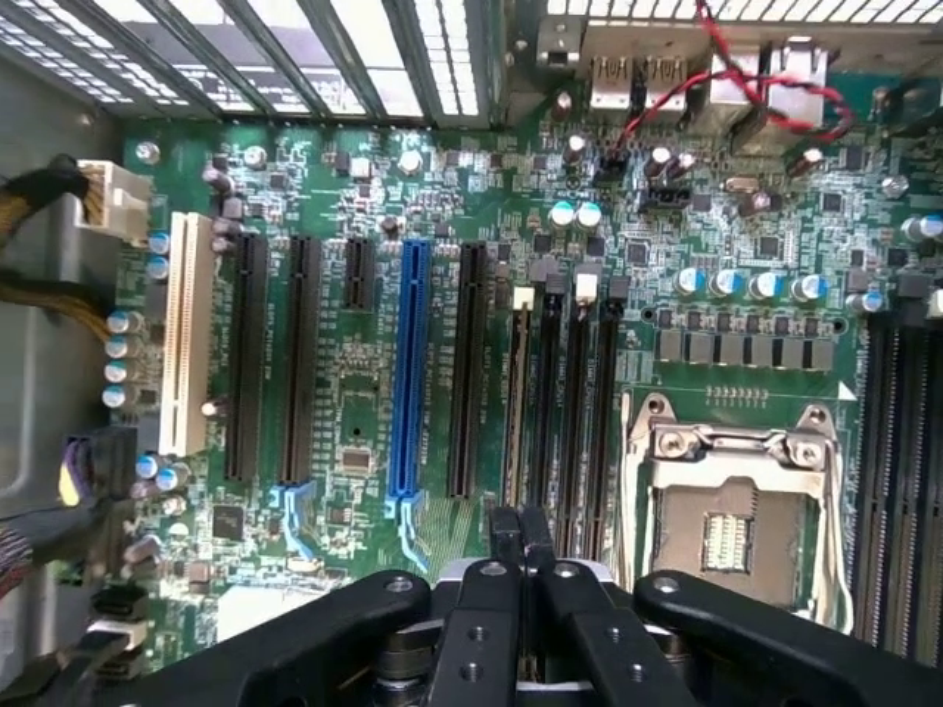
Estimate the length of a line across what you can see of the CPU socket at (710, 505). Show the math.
Actual size ≈ 7.4 cm
Edges: (621, 500), (839, 514)
Size in the image = sqrt((839 - 621)^2 + (514 - 500)^2) = 218 px
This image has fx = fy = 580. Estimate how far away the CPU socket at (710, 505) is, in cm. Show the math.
Distance = focal length * actual size / size in the image = 580 * 7.4 / 218 = 19.7 cm
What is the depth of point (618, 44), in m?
0.180
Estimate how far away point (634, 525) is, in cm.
20.3
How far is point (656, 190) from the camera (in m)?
0.195
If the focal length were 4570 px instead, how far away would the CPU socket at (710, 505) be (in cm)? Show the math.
Distance = focal length * actual size / size in the image = 4570 * 7.4 / 218 = 155.1 cm
